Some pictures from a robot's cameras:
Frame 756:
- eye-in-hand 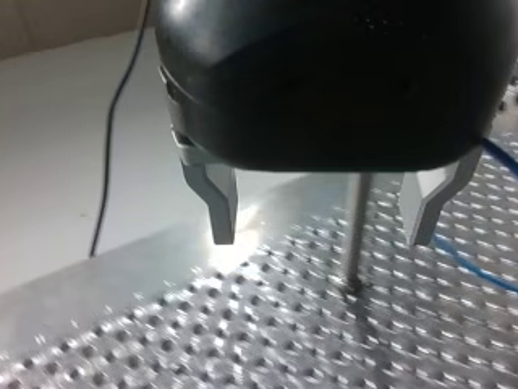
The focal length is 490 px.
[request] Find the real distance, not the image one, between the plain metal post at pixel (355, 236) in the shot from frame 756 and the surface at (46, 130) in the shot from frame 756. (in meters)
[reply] Approximately 1.84 m.
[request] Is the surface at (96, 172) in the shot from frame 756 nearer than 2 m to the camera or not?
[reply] Yes.
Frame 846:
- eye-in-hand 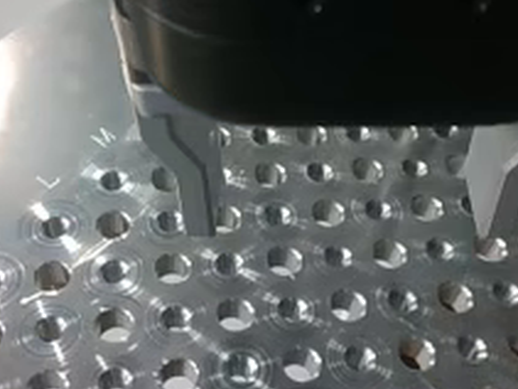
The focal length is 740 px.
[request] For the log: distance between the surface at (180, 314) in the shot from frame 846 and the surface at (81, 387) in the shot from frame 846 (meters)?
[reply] 0.03 m or so.
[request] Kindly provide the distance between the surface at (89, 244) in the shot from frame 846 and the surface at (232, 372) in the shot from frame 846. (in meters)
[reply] Just about 0.05 m.
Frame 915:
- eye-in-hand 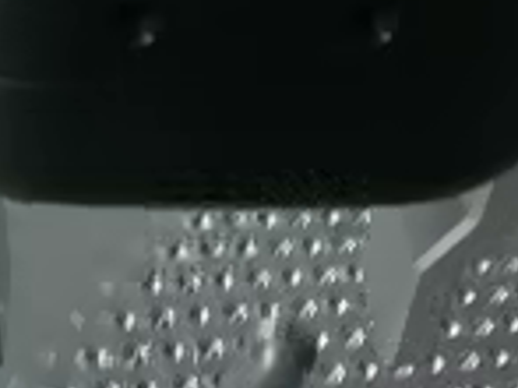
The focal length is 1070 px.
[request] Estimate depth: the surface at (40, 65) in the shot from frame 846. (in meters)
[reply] It's 0.23 m away.
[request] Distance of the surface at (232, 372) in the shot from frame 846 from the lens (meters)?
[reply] The depth is 0.17 m.
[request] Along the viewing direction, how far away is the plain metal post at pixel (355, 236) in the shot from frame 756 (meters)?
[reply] Roughly 0.29 m.
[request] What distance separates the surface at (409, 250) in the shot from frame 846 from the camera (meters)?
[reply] Looks like 0.20 m.
